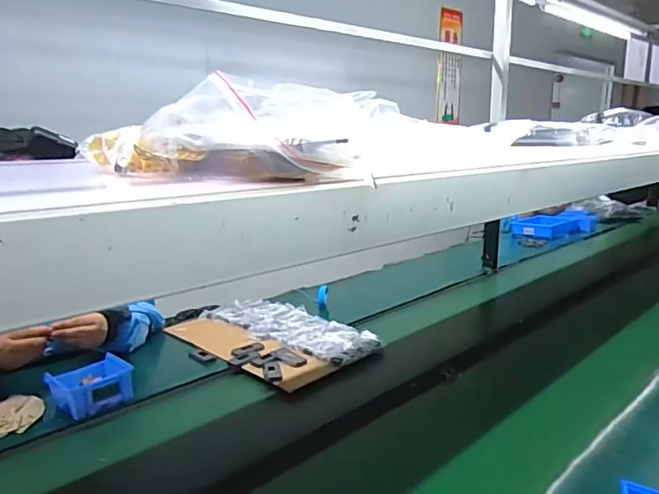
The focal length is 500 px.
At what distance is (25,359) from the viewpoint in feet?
3.430

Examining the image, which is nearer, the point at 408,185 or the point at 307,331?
the point at 408,185

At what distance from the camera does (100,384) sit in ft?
3.207

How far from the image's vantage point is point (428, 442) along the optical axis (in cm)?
110.7

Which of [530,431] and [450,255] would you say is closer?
[530,431]

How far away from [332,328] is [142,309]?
0.479 meters

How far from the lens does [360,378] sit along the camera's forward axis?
3.898 ft

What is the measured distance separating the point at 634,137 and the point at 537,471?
3.819ft

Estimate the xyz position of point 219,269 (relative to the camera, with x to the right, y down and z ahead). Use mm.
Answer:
(-65, 14, 297)

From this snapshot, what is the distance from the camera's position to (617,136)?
5.015 feet

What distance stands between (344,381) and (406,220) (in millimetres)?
823

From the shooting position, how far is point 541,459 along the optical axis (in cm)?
78.7

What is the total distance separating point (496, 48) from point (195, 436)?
1529 millimetres

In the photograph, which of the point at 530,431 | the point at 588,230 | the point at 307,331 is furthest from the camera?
the point at 588,230

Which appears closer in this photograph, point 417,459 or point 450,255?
point 417,459

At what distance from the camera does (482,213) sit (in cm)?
47.9

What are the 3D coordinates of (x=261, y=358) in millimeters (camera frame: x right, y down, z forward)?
(-154, 253, 1143)

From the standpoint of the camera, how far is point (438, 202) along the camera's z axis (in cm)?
42.9

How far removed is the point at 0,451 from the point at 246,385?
447mm

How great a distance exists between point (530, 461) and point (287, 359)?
544 millimetres

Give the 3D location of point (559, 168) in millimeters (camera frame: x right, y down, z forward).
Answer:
(266, -91, 579)

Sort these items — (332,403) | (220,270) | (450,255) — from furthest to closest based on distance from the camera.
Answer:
(450,255) > (332,403) > (220,270)

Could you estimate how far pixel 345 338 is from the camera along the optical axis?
4.033 ft
